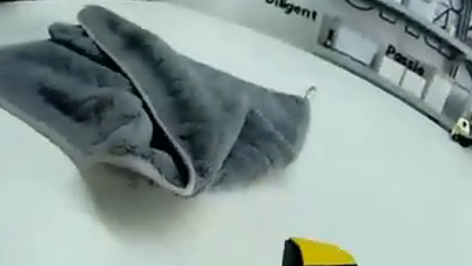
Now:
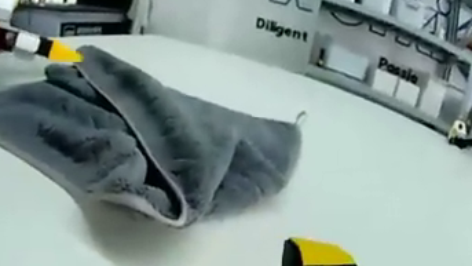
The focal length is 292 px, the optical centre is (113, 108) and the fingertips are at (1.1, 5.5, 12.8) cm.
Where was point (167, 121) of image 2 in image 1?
[174, 84]
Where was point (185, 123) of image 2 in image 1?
[193, 86]
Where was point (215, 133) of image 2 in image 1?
[224, 98]
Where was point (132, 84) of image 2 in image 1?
[139, 45]
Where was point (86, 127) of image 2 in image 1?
[88, 86]
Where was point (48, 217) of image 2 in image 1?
[46, 181]
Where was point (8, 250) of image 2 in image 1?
[3, 217]
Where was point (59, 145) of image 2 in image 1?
[59, 103]
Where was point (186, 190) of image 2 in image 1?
[194, 157]
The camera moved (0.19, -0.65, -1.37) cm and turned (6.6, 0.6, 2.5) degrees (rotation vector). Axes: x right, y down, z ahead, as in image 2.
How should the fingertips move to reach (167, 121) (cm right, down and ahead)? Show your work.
In image 1: (174, 84)
Lens distortion: small
Without the rotation = (174, 84) rotated by (-6.6, -0.6, -2.5) degrees = (170, 115)
Parallax in y = 115 − 121 = -6 px, too small to triangulate
Depth ≈ 27.9 cm
Right of the camera = (x − centre x) × depth ÷ focal length = (167 − 113) × 27.9 ÷ 292 = 5.2 cm
Down from the camera = (y − centre y) × depth ÷ focal length = (121 − 108) × 27.9 ÷ 292 = 1.2 cm
From the fingertips = (right, down, depth) − fingertips = (5.2, 1.2, 27.9) − (1.1, 5.5, 12.8) = (4.1, -4.3, 15.1) cm
Between the fingers? no
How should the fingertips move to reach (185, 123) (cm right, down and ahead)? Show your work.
In image 1: (193, 86)
Lens distortion: small
Without the rotation = (193, 86) rotated by (-6.6, -0.6, -2.5) degrees = (189, 116)
Parallax in y = 116 − 123 = -7 px, too small to triangulate
Depth ≈ 27.2 cm
Right of the camera = (x − centre x) × depth ÷ focal length = (185 − 113) × 27.2 ÷ 292 = 6.7 cm
Down from the camera = (y − centre y) × depth ÷ focal length = (123 − 108) × 27.2 ÷ 292 = 1.4 cm
From the fingertips = (right, down, depth) − fingertips = (6.7, 1.4, 27.2) − (1.1, 5.5, 12.8) = (5.6, -4.1, 14.4) cm
Between the fingers? no
